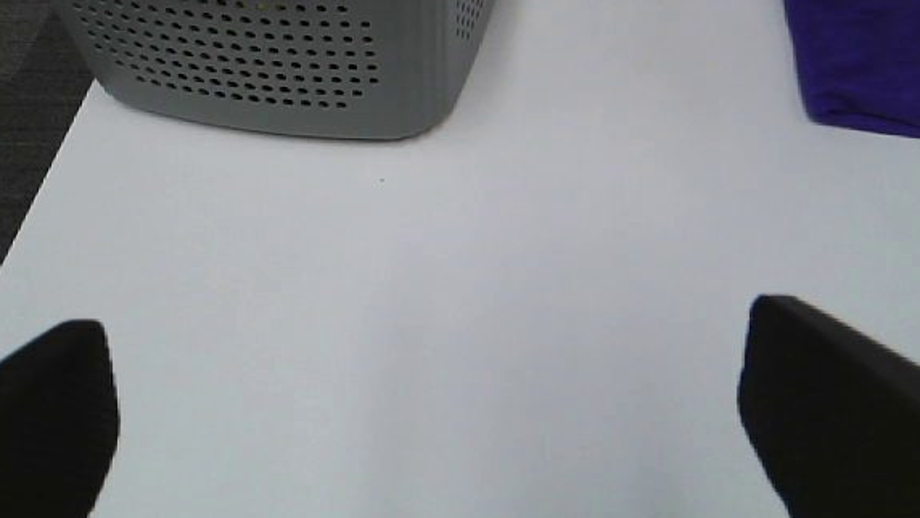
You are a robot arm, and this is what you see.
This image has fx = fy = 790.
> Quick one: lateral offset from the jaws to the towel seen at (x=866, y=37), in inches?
Right 10.3 in
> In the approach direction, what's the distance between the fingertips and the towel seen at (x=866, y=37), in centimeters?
34.9 cm
